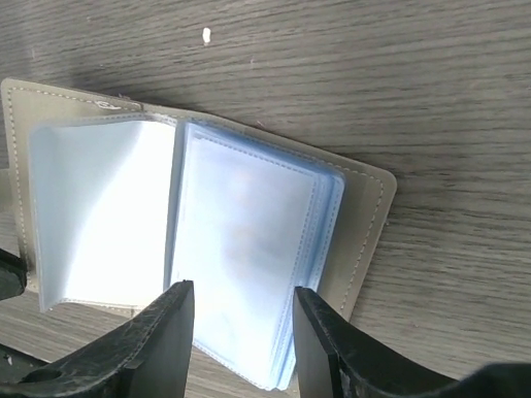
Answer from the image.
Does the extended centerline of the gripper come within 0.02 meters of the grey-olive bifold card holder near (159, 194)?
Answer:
nope
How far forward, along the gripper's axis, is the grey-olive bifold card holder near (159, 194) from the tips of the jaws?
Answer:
approximately 0.050 meters
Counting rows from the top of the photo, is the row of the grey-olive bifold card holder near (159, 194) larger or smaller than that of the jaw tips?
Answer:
smaller
